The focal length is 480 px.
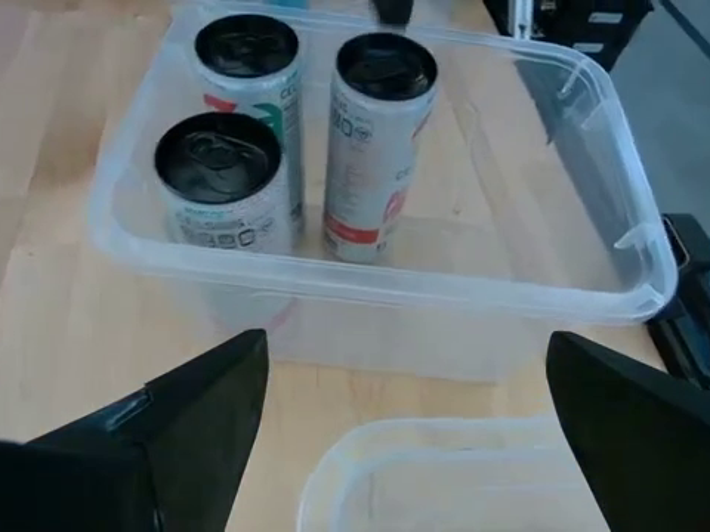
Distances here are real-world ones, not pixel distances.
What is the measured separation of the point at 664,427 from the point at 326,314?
0.20 m

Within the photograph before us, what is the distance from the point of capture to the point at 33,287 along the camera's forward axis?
33.4 centimetres

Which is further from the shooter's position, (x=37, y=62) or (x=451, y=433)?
(x=37, y=62)

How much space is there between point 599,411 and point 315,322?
0.660ft

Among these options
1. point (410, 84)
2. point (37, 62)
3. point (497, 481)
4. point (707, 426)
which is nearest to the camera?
point (707, 426)

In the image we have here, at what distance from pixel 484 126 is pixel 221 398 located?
0.46 m

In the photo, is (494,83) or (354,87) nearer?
(354,87)

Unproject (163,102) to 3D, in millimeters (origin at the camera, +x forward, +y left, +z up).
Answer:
(242, 97, 83)

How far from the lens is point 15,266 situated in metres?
0.34

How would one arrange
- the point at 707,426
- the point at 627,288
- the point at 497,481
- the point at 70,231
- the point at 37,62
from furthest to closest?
the point at 37,62 → the point at 70,231 → the point at 497,481 → the point at 627,288 → the point at 707,426

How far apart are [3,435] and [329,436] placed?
196 mm

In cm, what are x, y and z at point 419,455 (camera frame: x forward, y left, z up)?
(30.1, -4.0, -12.0)

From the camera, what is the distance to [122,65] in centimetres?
47.0

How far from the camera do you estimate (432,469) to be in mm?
297

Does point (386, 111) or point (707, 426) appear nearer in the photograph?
point (707, 426)

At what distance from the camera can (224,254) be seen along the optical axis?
199 millimetres

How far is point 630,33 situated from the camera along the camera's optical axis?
0.67 meters

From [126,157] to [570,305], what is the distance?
8.06 inches

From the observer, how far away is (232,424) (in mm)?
86

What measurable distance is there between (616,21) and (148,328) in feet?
2.30

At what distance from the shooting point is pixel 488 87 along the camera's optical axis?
0.32 meters

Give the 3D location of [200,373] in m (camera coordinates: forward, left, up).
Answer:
(0.082, 0.027, -0.018)

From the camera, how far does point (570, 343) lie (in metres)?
0.10
